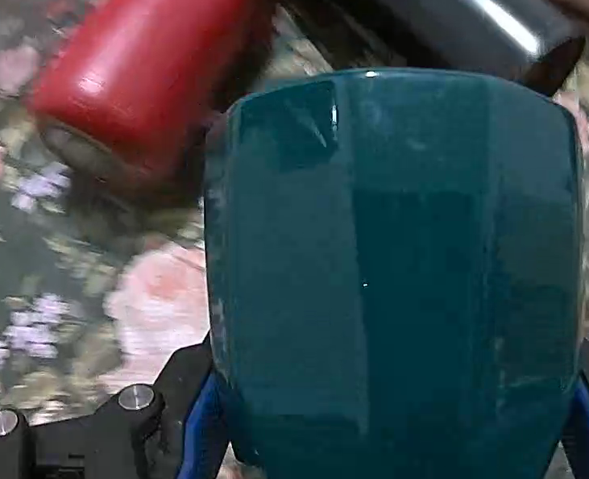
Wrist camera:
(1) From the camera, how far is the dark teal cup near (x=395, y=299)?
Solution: 6.5 cm
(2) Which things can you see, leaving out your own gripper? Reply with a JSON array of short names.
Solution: ["dark teal cup", "red cylindrical object", "shiny black cylindrical object", "floral cloth"]
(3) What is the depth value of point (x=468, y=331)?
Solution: 6.4 cm
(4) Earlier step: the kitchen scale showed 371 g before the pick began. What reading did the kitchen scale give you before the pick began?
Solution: 371 g
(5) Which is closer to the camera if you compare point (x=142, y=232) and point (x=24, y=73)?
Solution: Point (x=142, y=232)
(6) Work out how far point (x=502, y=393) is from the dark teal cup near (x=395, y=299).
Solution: 2.2 cm
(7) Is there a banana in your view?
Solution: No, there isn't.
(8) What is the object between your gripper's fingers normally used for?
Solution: Holding drinks.
